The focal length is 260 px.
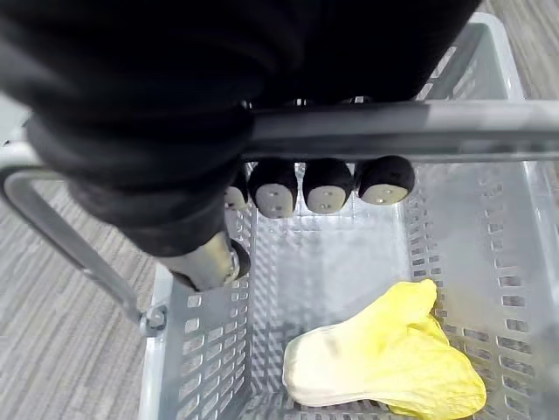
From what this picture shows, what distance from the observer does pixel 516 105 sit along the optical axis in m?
0.069

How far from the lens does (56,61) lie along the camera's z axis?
0.125 ft

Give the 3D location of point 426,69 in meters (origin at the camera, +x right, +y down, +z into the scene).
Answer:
(0.038, -0.037, 0.065)

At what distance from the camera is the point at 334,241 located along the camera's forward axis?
1.153ft

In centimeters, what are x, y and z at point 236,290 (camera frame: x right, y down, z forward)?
(-4.1, 8.0, 29.6)

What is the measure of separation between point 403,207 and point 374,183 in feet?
0.978

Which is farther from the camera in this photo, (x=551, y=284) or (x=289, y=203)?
(x=551, y=284)

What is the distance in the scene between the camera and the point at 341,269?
1.116 ft

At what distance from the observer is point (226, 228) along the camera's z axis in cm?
8.7

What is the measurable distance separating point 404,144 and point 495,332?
0.729 ft

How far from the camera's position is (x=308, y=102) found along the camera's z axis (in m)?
0.081

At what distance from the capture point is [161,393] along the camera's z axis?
156 millimetres

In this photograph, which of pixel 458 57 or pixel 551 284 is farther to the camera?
pixel 458 57

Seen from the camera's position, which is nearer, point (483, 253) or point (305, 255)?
point (483, 253)

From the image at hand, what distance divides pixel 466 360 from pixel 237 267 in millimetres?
241

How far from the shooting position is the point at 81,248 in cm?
12.0

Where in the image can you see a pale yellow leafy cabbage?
[384, 360]
